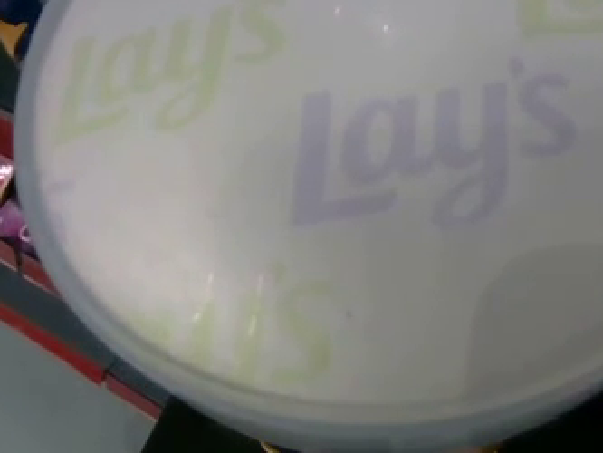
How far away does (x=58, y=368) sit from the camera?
1334mm

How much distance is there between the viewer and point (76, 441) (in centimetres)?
124.7

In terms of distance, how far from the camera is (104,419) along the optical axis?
1.258m

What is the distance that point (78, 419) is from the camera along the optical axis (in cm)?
126.8

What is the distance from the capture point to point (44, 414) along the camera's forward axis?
1.289 meters
